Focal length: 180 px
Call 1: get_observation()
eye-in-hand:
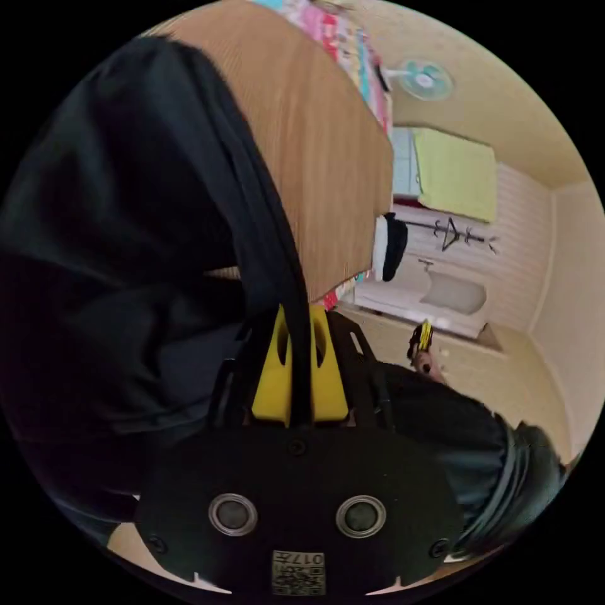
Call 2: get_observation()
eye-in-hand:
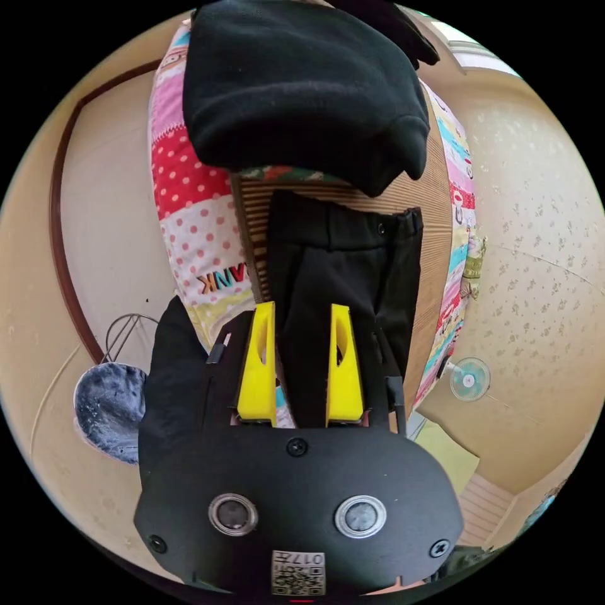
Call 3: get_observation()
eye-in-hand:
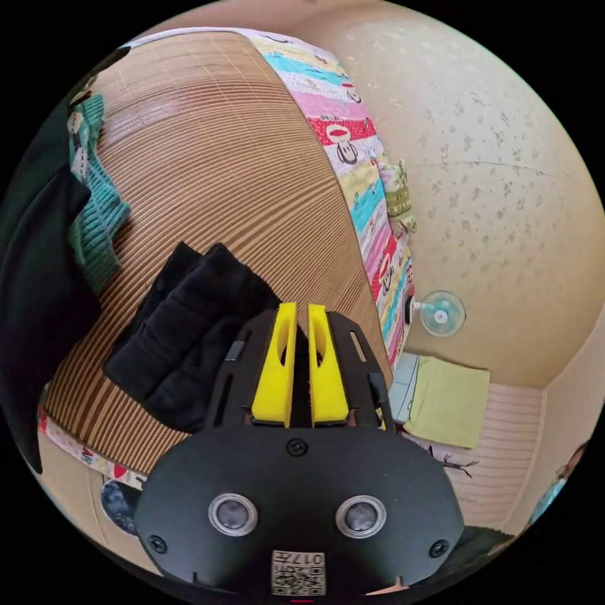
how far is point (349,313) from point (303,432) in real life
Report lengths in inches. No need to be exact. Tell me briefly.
Straight-line distance, point (303,432) to point (349,313): 19 inches.
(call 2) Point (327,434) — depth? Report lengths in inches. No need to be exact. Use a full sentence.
From the lens, point (327,434) is about 2 inches away.
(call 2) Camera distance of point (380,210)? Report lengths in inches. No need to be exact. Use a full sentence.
Measured from the camera, point (380,210) is 10 inches away.
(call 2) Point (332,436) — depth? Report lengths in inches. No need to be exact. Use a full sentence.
The image puts point (332,436) at a depth of 2 inches.
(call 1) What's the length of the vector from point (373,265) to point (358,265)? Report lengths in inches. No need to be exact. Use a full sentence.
The distance of point (373,265) from point (358,265) is about 7 inches.
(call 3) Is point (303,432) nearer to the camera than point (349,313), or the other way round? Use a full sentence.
From the camera's viewpoint, the closer of point (349,313) and point (303,432) is point (303,432).
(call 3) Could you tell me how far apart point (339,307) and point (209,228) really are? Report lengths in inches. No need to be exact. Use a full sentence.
A string stretched from point (339,307) to point (209,228) would measure 14 inches.
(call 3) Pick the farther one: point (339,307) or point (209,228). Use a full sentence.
Between point (339,307) and point (209,228), the greater distance from the camera belongs to point (339,307).
